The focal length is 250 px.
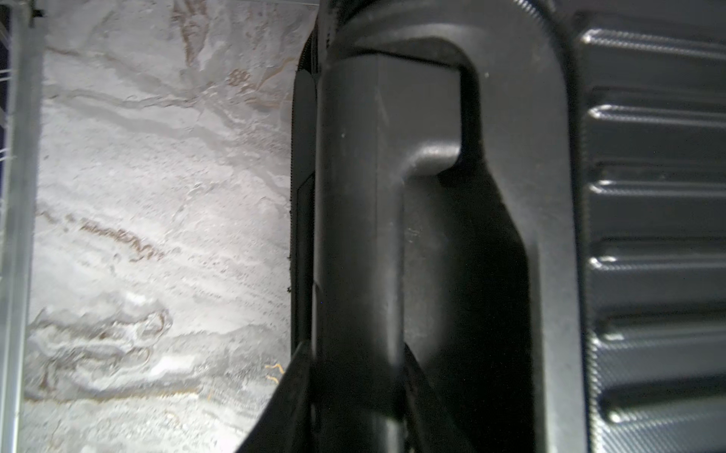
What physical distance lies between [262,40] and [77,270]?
0.860 ft

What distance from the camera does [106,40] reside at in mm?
239

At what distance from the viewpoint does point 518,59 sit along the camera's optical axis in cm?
7.9

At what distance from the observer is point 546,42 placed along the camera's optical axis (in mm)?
81

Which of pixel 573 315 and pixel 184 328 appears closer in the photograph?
pixel 573 315

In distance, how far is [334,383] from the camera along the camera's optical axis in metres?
0.069

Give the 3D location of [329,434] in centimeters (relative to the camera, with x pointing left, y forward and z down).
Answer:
(0.8, 6.8, 5.5)

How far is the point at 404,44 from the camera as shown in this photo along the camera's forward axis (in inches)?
2.89

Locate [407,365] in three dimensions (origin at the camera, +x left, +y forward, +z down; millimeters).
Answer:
(-15, 79, 43)

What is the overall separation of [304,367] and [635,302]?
11.3cm

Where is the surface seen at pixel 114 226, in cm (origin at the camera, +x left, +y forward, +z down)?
(21.8, 22.6, 0.7)

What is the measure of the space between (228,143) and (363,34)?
22.0cm

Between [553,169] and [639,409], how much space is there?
0.084 metres

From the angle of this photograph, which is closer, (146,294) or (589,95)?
(589,95)

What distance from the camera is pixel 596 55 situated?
0.271ft

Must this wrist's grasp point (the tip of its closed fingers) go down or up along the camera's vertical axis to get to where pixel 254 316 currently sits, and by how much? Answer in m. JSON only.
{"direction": "down", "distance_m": 0.036}

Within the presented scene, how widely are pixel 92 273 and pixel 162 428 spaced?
13.9 centimetres

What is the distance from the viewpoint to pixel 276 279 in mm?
245

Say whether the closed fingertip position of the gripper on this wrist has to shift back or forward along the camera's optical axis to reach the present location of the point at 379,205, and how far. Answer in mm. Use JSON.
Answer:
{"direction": "back", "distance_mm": 24}

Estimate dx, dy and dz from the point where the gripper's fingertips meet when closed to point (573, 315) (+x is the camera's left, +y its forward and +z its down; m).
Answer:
(-0.070, -0.012, -0.021)

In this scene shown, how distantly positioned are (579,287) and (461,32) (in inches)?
3.35

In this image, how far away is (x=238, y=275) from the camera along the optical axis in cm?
23.9

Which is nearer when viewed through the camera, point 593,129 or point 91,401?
point 593,129

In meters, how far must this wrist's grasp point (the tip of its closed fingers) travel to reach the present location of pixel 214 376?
0.204

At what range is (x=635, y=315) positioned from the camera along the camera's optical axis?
3.45 inches
